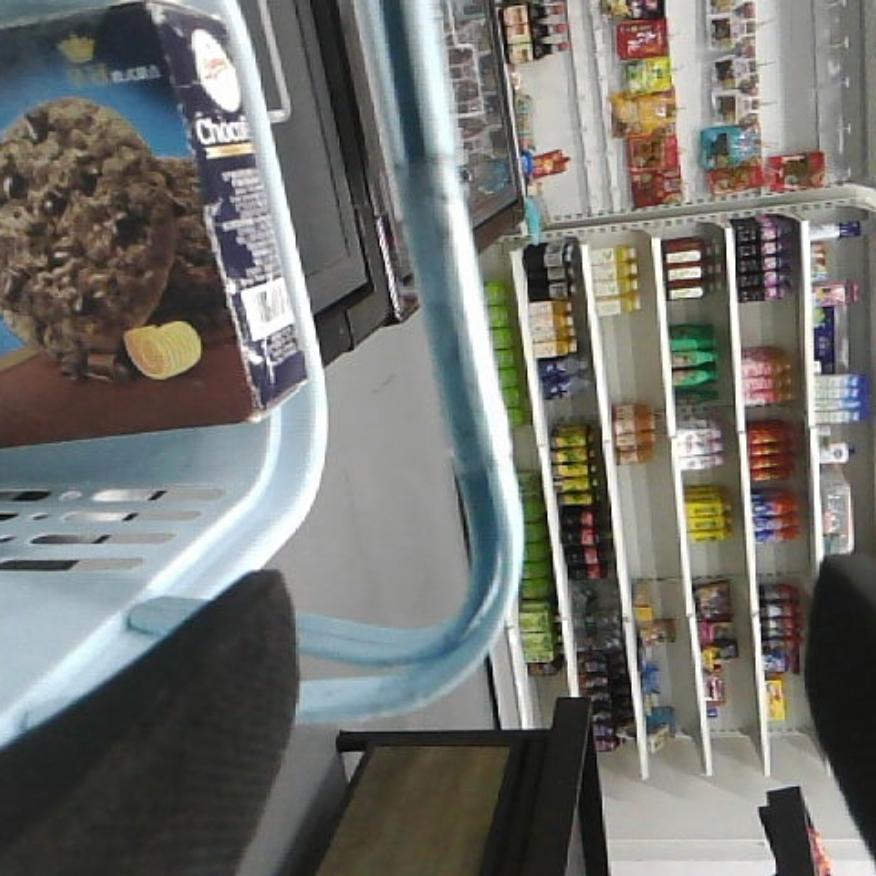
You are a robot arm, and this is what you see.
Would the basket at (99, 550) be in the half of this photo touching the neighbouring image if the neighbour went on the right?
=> no
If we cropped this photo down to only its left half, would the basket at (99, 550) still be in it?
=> yes
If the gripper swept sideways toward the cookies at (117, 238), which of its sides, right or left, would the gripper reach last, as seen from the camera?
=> left
